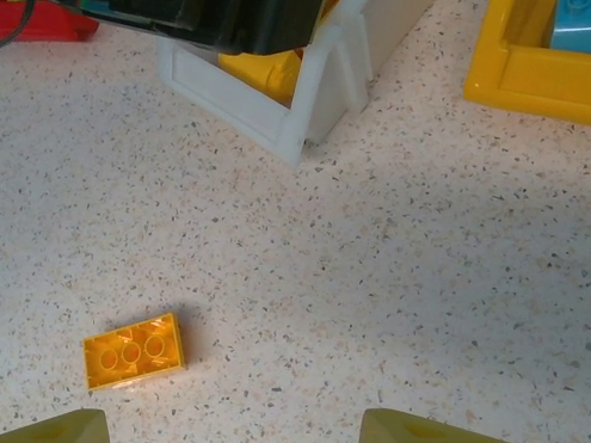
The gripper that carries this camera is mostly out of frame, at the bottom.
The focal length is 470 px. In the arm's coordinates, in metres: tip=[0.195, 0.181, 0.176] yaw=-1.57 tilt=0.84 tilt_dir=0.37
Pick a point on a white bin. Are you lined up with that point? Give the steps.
White bin: pixel (385, 2)
Going straight down, the gripper lands at: (352, 416)
Offset right in the image ≈ 0.041 m
Offset up in the image ≈ 0.192 m
Image right, in the arm's axes = (cos(yaw), sin(yaw)) = (cos(-1.57), sin(-1.57)) = (0.001, -1.000)
Image up, in the arm's axes = (-sin(yaw), cos(yaw)) = (1.000, 0.001)
Move = offset right × image right + offset up × image up = 0.041 × (0.001, -1.000) + 0.192 × (1.000, 0.001) = (0.192, -0.041) m
Target = tip + move = (0.195, 0.181) + (0.192, -0.041) = (0.387, 0.140) m
Length of the move = √(0.192² + (-0.041)²) = 0.196 m
Lined up (within 0.02 m)? 0.196 ≥ 0.02, so no
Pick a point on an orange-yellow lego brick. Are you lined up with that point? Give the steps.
Orange-yellow lego brick: pixel (146, 349)
Going straight down, the gripper lands at: (352, 416)
Offset right in the image ≈ -0.111 m
Offset up in the image ≈ 0.037 m
Image right, in the arm's axes = (cos(yaw), sin(yaw)) = (cos(-1.57), sin(-1.57)) = (0.001, -1.000)
Image up, in the arm's axes = (-sin(yaw), cos(yaw)) = (1.000, 0.001)
Move = offset right × image right + offset up × image up = -0.111 × (0.001, -1.000) + 0.037 × (1.000, 0.001) = (0.037, 0.111) m
Target = tip + move = (0.195, 0.181) + (0.037, 0.111) = (0.232, 0.292) m
Length of the move = √(0.037² + 0.111²) = 0.117 m
Lined up (within 0.02 m)? 0.117 ≥ 0.02, so no
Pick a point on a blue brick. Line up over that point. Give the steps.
Blue brick: pixel (580, 12)
Going straight down, the gripper lands at: (352, 416)
Offset right in the image ≈ 0.125 m
Offset up in the image ≈ 0.179 m
Image right, in the arm's axes = (cos(yaw), sin(yaw)) = (cos(-1.57), sin(-1.57)) = (0.001, -1.000)
Image up, in the arm's axes = (-sin(yaw), cos(yaw)) = (1.000, 0.001)
Move = offset right × image right + offset up × image up = 0.125 × (0.001, -1.000) + 0.179 × (1.000, 0.001) = (0.179, -0.125) m
Target = tip + move = (0.195, 0.181) + (0.179, -0.125) = (0.374, 0.056) m
Length of the move = √(0.179² + (-0.125)²) = 0.218 m
Lined up to begin with (within 0.02 m)? 0.218 ≥ 0.02, so no
